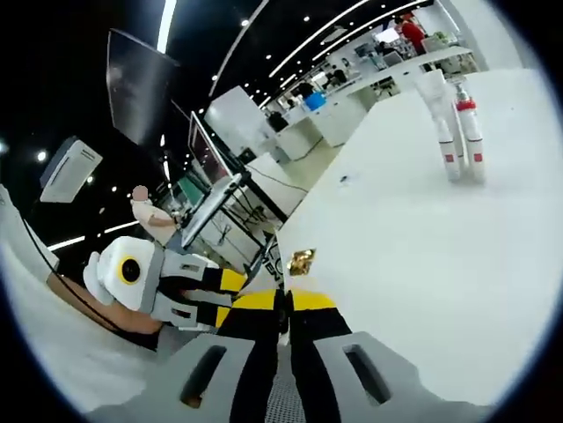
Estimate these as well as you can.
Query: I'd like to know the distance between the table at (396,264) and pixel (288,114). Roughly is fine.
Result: 3.5 m.
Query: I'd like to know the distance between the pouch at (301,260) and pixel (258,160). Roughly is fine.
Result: 1.8 m.
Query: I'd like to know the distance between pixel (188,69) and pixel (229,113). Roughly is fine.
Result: 1.8 m.
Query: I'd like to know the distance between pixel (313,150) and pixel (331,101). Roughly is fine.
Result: 1.3 m.
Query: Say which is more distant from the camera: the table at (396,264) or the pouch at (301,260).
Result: The pouch.
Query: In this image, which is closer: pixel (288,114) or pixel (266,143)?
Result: Pixel (288,114).
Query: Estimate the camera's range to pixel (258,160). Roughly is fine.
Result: 2.0 m.
